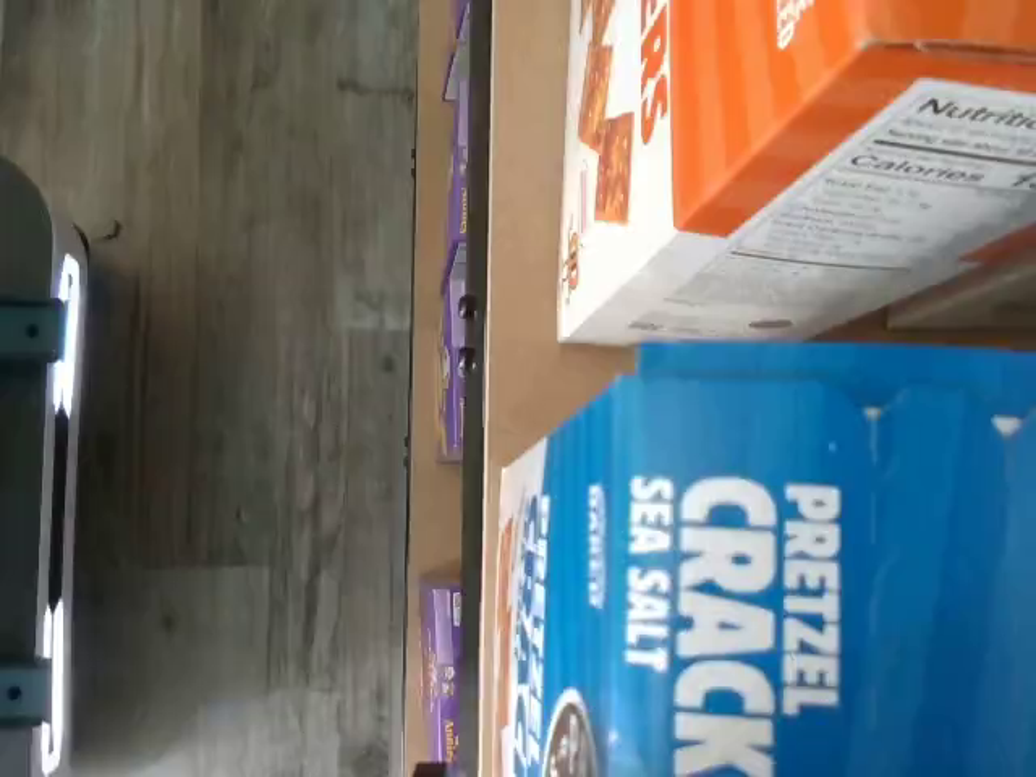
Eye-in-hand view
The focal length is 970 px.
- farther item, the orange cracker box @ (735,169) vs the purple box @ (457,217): the purple box
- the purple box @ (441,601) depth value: 75 centimetres
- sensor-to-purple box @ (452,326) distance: 78 centimetres
